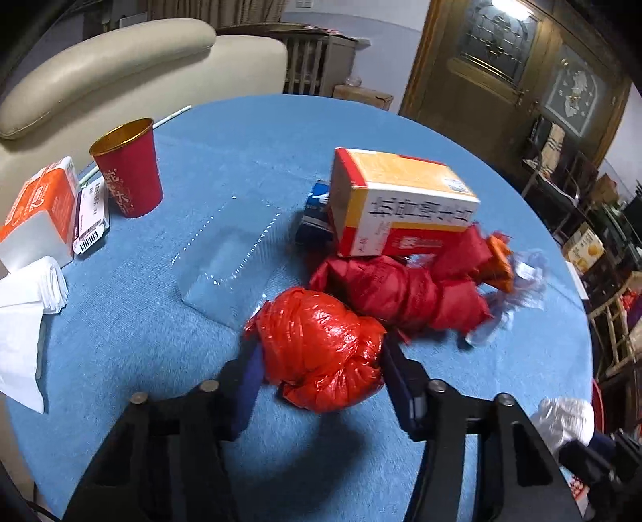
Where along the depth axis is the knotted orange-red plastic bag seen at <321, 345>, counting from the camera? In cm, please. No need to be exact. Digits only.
10
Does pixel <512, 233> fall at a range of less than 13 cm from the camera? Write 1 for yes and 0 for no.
0
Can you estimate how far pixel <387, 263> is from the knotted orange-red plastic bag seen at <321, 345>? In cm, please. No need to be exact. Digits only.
7
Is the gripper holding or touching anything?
Its open jaws are on either side of a shiny red plastic bundle, but I can't tell whether they are touching it.
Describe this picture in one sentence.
A round table with a blue cover holds a paper cup, some boxes, white tissue and red plastic bundles, with two black gripper arms reaching in from the bottom and a cream chair and wooden doors behind.
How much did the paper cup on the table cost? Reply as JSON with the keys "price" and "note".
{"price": null, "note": "The photo can't show what the cup cost."}
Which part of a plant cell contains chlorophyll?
The chloroplasts
